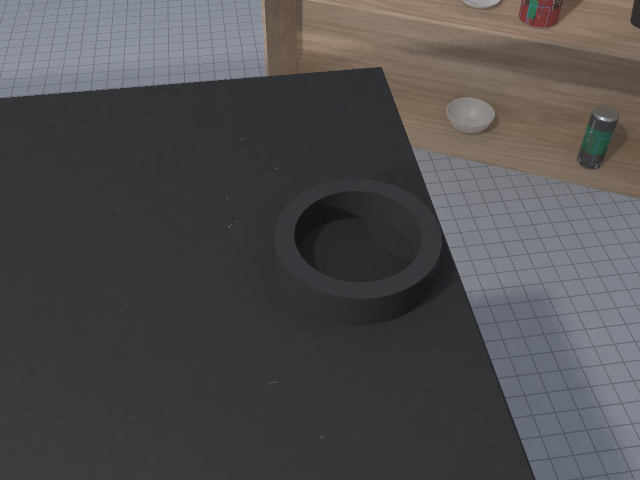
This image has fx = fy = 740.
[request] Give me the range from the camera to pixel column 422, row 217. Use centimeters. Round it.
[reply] 45
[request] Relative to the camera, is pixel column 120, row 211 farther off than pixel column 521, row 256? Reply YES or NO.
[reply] NO
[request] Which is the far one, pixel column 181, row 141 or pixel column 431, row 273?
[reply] pixel column 181, row 141
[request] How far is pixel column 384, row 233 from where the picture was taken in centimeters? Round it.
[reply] 48
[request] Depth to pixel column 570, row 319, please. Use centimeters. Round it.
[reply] 130
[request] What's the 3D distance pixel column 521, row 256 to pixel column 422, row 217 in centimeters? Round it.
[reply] 101
